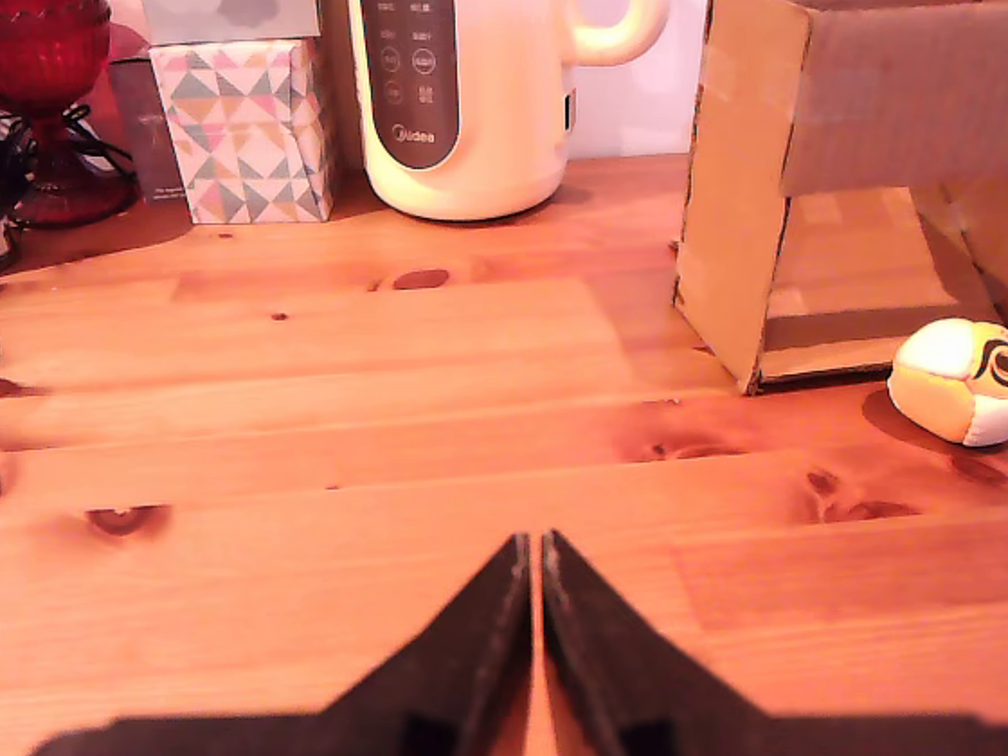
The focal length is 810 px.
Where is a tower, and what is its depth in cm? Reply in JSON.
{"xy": [875, 155], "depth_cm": 34.6}
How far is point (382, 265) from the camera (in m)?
0.543
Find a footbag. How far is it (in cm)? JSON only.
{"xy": [965, 378], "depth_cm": 34.9}
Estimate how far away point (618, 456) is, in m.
0.368
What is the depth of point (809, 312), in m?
0.436
